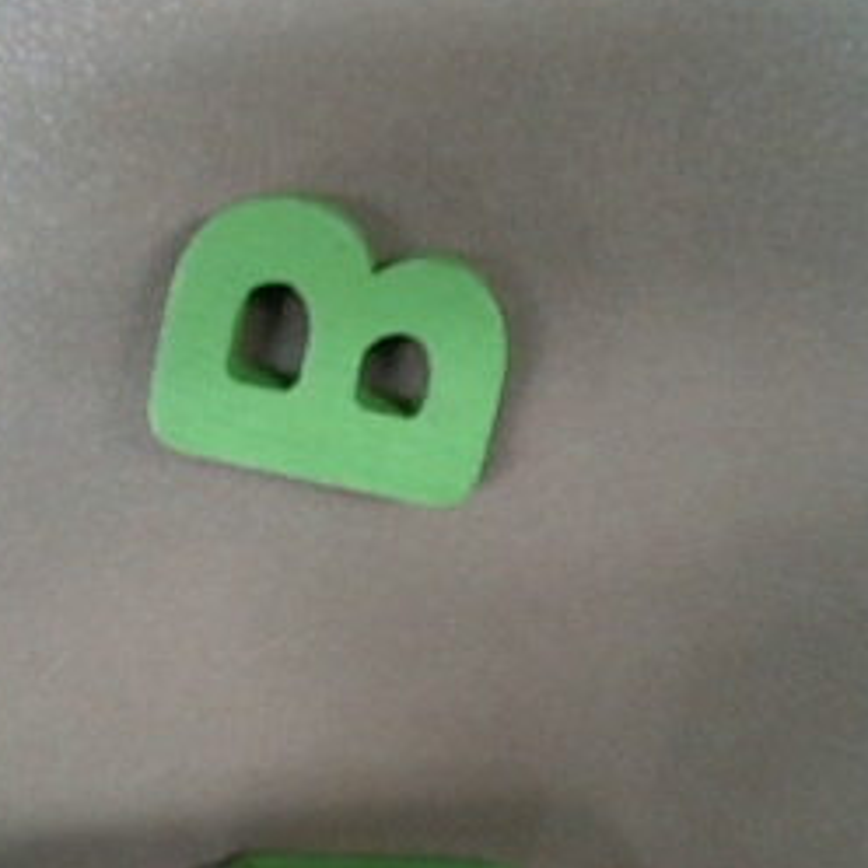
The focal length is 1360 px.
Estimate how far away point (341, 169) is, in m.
0.126
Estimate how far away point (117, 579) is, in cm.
13.7
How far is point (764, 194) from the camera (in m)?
0.124
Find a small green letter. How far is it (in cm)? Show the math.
Location: (313, 428)
Edge pixels: (165, 309), (503, 383)
Apparent size = √((503 − 165)² + (383 − 309)²) = 346 px
Physical size ≈ 3.1 cm
Depth = focal length × physical size / apparent size = 1360 × 3.1 / 346 = 12.2 cm
